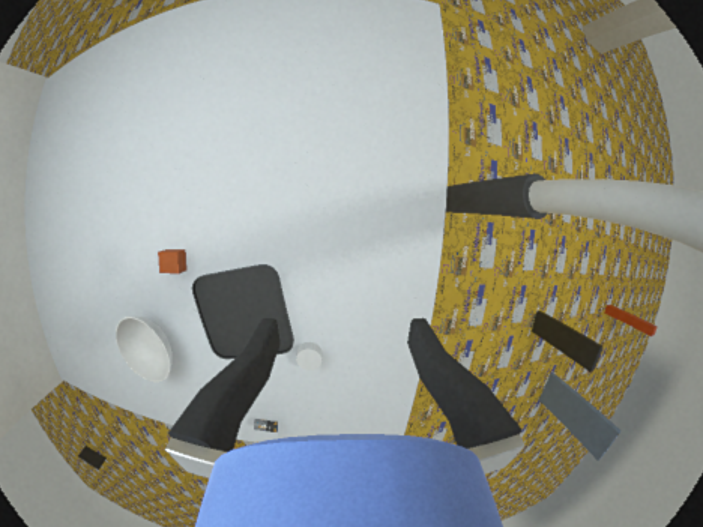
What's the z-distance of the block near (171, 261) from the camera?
34.4 cm.

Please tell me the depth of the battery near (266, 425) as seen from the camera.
43.4 cm.

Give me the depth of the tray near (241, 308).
39.8 cm.

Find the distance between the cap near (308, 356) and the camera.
40.3 cm.

